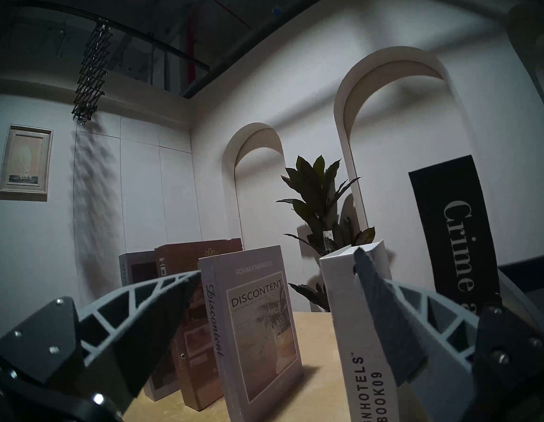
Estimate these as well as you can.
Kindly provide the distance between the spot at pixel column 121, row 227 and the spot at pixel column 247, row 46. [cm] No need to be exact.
217 centimetres
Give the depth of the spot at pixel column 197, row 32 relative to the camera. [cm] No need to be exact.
Around 356 centimetres.
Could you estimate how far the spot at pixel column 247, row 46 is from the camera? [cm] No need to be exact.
Depth: 224 centimetres.
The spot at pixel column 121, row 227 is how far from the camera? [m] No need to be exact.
The camera is 1.90 metres from the spot at pixel column 121, row 227.
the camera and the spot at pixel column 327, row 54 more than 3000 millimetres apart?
No
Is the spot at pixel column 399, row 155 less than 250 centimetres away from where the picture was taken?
Yes
